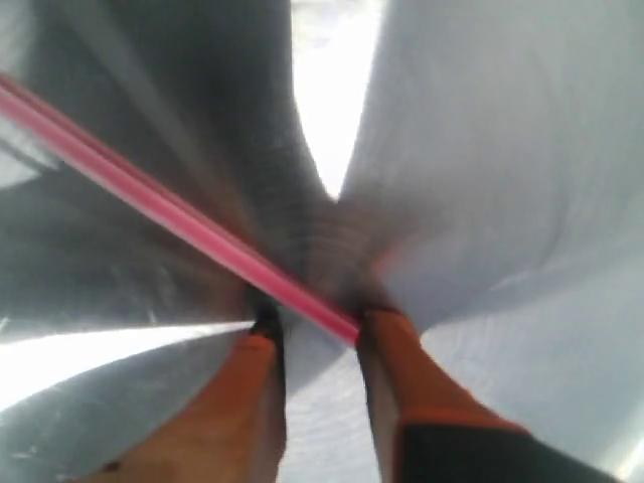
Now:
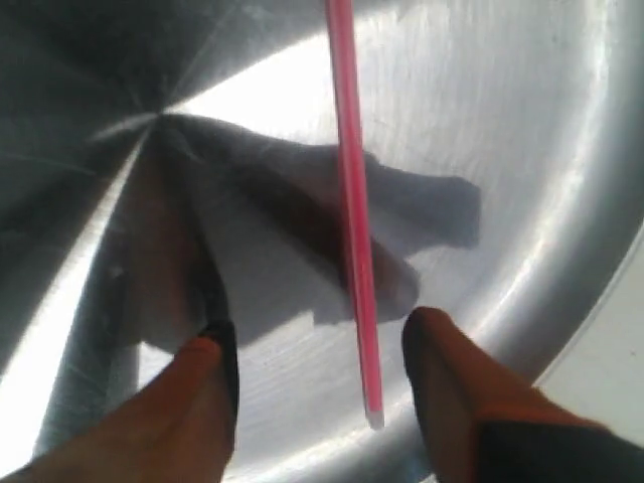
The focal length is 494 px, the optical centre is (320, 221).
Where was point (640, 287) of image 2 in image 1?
out of view
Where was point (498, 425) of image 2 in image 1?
on the gripper
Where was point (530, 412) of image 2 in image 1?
on the gripper
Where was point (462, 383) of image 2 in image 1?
on the gripper
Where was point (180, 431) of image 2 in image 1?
on the gripper
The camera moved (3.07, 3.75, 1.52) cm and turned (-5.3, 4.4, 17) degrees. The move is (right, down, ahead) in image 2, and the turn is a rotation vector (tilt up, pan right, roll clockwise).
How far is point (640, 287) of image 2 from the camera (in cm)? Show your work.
Same point in image 1: out of view, so can't triangulate
Depth by eye ≈ 16.7 cm
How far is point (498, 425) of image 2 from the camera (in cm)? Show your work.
Same point in image 1: it moves with the camera, so can't triangulate
Depth by eye ≈ 7.2 cm
